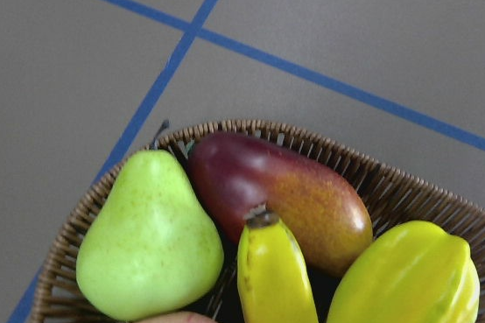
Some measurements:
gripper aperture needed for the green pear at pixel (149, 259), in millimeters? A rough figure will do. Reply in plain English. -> Somewhere near 69 millimeters.
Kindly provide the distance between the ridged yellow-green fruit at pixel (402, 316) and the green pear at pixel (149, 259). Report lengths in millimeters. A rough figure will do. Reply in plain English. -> Somewhere around 115 millimeters.
